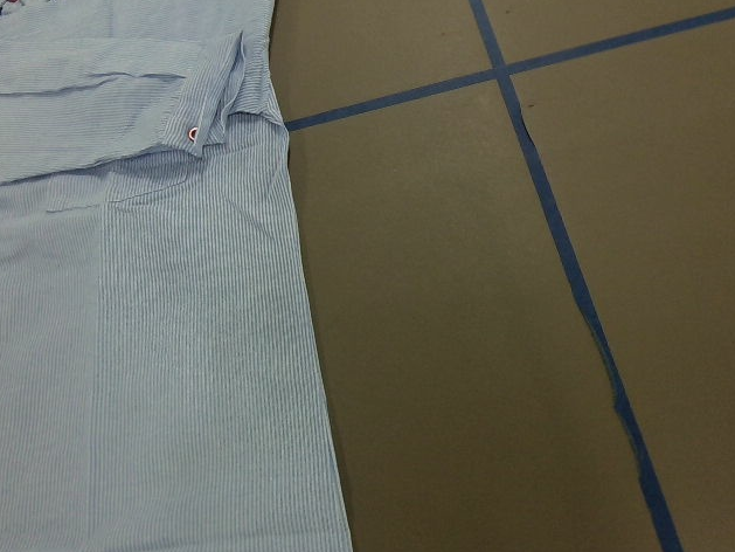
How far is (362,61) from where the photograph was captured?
1.433 ft

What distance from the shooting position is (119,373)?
0.365m

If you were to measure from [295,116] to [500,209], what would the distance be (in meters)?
0.179

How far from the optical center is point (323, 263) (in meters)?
0.372

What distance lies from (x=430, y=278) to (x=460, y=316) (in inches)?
1.27

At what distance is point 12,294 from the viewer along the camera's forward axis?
15.71 inches

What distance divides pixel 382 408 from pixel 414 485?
0.047 meters

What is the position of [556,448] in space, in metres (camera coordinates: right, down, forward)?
(0.107, 0.097, 0.305)

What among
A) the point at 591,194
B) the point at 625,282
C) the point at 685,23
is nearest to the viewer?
the point at 625,282

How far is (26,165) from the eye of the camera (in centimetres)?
44.4

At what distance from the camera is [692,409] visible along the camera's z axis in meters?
0.301

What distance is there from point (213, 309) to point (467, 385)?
17.7cm

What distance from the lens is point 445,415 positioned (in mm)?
321

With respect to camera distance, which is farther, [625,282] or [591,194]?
[591,194]

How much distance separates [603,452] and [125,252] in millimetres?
342

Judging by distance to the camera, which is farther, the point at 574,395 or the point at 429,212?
the point at 429,212

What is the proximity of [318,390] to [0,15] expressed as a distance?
1.669 feet

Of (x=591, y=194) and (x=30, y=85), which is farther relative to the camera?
(x=30, y=85)

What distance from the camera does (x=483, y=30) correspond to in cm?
42.9

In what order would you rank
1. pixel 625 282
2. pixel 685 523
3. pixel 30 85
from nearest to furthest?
pixel 685 523 → pixel 625 282 → pixel 30 85

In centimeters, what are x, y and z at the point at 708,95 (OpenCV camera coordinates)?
(23.8, -12.6, 37.5)

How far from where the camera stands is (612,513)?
0.946 ft

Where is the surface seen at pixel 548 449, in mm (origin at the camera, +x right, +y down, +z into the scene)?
(102, 98, 305)
